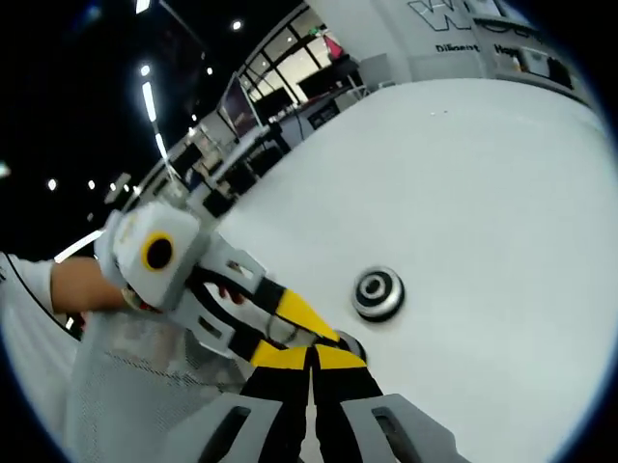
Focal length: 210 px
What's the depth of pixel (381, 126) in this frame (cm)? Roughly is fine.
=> Around 41 cm.
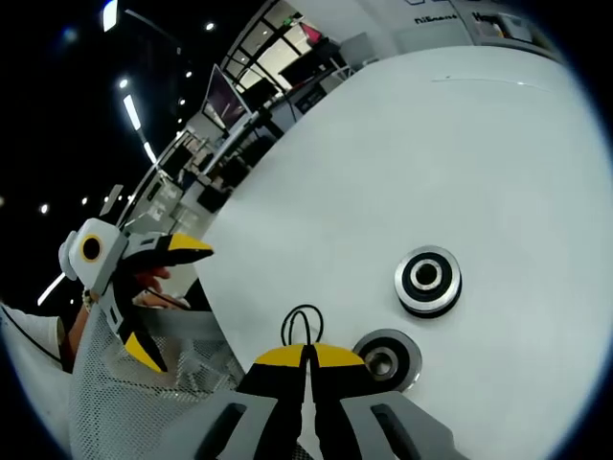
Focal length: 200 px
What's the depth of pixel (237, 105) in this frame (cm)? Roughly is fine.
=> Around 53 cm.
